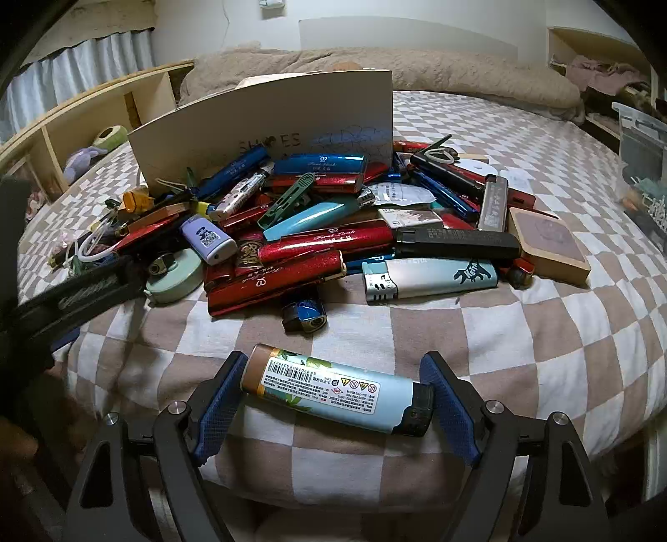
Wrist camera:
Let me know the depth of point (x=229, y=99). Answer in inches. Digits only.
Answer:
7.1
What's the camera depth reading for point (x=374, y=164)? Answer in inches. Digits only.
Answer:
8.5
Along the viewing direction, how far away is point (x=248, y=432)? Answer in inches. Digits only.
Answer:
3.8
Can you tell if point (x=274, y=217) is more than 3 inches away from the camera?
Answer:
Yep
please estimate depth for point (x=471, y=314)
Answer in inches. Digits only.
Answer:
4.9
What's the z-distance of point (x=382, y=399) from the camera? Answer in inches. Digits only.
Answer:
3.6
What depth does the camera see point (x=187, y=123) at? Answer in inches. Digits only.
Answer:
7.6
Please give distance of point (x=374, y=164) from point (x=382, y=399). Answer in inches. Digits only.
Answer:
7.9
